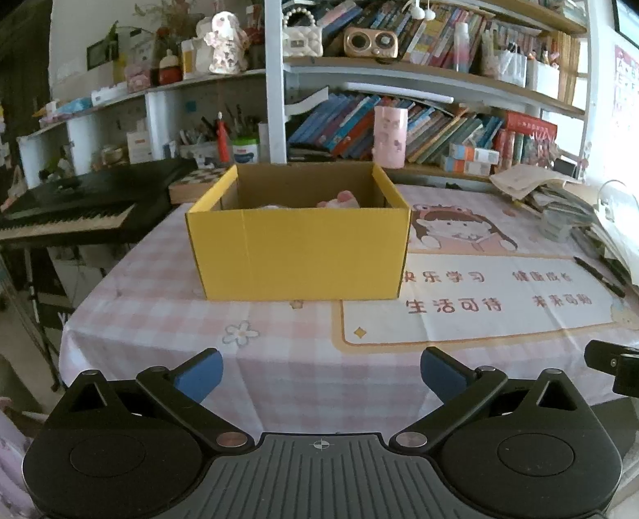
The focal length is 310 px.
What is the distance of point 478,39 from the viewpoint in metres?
0.60

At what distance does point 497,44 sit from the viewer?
560 millimetres

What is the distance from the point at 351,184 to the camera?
489 mm

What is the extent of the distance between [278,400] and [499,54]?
898 mm

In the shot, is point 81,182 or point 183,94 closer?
point 81,182

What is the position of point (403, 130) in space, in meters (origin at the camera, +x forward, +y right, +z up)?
(0.712, 0.212, 0.331)

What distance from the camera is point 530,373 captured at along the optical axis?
0.27m

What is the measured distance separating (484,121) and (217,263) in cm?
85.7

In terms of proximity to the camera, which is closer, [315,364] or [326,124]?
[315,364]

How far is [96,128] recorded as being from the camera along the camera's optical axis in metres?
0.90

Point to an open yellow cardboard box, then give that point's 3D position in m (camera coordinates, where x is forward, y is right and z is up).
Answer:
(299, 251), at (0.320, -0.021, 0.009)

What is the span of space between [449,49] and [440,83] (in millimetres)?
157

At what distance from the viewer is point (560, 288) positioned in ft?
1.23

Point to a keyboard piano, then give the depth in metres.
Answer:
(76, 210), 0.648 metres

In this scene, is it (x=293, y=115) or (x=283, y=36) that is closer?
(x=283, y=36)

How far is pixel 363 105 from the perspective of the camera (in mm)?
752

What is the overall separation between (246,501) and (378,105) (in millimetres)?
865

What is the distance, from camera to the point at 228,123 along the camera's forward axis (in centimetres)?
90.8

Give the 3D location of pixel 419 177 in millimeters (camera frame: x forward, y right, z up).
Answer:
(809, 279, 233)

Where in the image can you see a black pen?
(598, 275)
